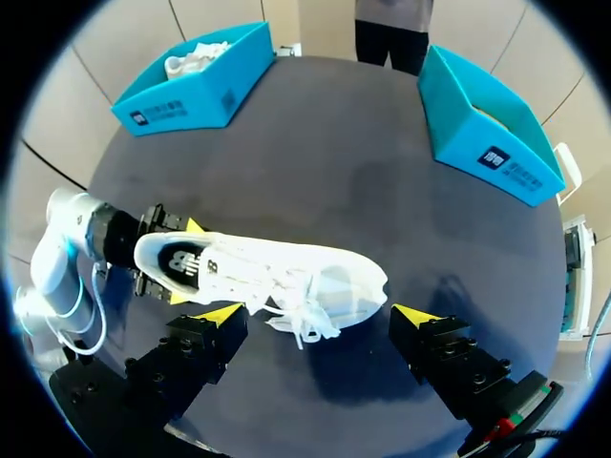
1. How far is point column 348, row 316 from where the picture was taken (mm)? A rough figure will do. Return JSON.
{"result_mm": 210}
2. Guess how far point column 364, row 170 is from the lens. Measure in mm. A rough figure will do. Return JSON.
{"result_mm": 304}
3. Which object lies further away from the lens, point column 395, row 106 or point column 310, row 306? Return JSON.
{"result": "point column 395, row 106"}
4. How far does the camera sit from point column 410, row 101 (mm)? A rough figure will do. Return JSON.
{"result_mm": 358}
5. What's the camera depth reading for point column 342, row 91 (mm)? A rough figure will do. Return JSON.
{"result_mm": 359}
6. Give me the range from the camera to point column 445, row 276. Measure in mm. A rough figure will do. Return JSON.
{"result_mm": 261}
